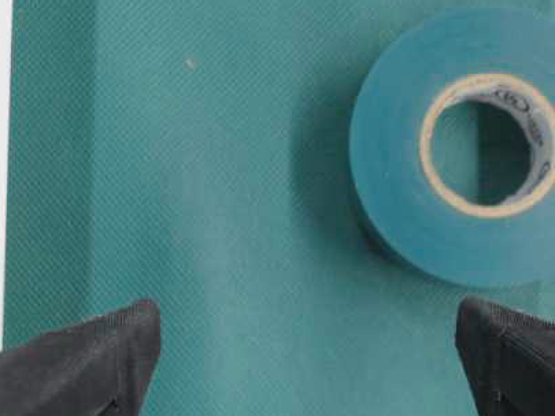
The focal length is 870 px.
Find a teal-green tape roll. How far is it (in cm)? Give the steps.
Position in the image: (513, 60)
Edge pixels: (489, 10), (489, 286)
Apparent span = 286 − 10 = 276 px
Real span ≈ 6.9 cm
Depth = focal length × real span / apparent span = 870 × 6.9 / 276 = 21.8 cm
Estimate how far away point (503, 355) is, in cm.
13.5
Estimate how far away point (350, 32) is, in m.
0.234
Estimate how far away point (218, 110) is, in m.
0.231
